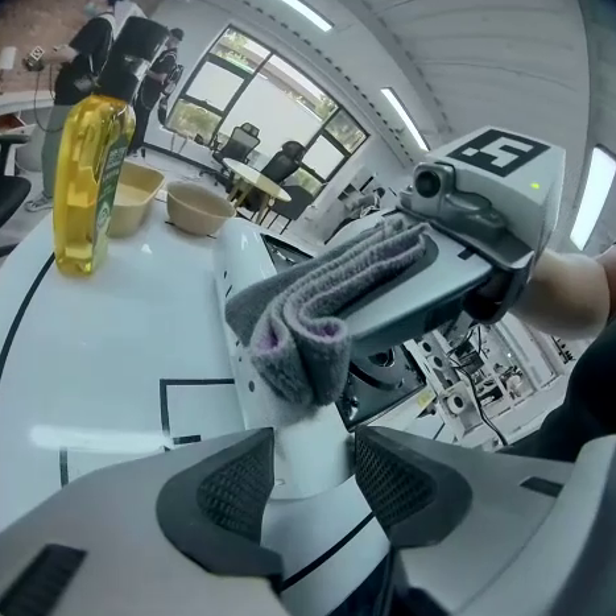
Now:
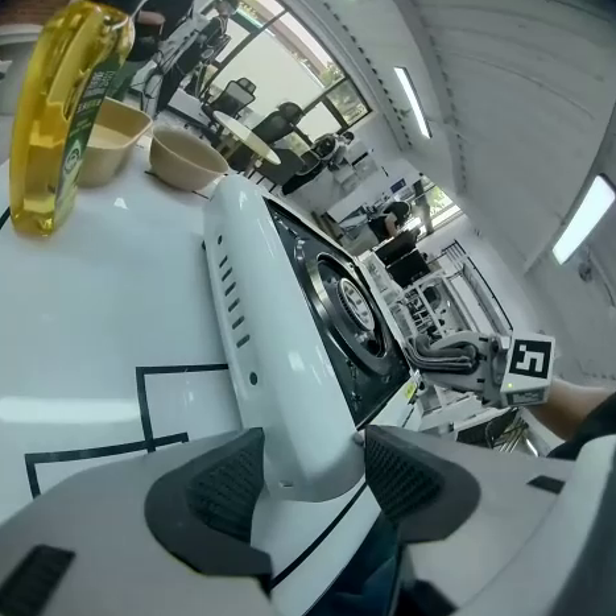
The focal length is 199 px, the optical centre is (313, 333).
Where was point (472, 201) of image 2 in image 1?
hidden
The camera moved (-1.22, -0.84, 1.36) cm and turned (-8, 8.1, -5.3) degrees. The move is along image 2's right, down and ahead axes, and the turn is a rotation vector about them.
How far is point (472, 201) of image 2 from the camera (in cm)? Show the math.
Match in image 1: hidden, so can't triangulate
Depth by eye: about 293.8 cm
